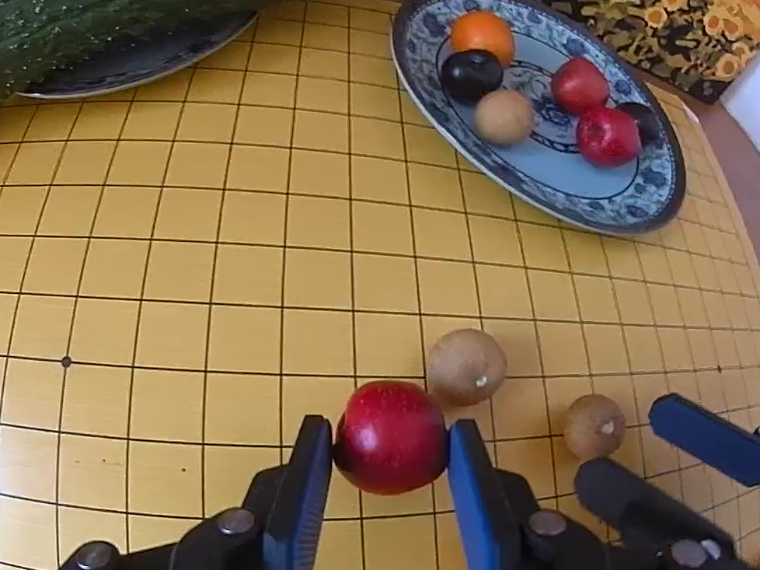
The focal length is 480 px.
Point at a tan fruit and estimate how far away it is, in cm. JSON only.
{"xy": [467, 365], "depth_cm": 14.1}
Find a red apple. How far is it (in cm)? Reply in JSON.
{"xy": [389, 431], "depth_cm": 11.2}
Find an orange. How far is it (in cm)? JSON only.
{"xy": [484, 32], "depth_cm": 19.7}
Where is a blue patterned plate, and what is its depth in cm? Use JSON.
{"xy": [636, 197], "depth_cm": 21.4}
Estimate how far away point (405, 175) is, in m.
0.19
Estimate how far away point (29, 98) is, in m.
0.15
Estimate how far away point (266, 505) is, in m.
0.08
